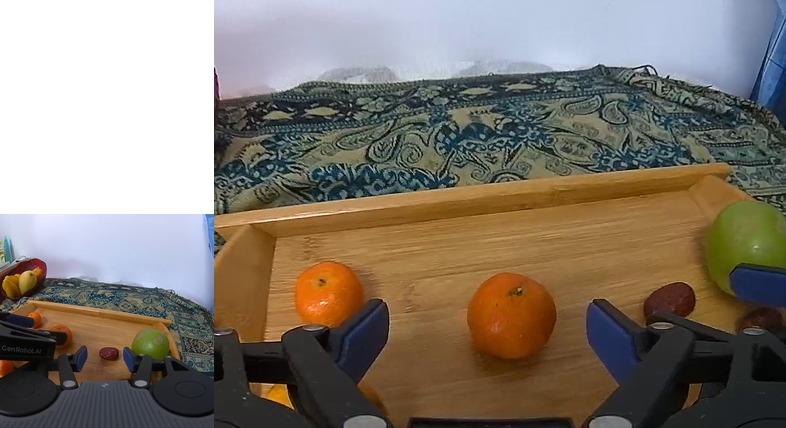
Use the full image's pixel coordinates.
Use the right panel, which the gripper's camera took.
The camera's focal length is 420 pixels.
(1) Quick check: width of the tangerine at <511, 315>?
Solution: 0.042 m
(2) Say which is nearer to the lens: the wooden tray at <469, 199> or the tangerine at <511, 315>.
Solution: the tangerine
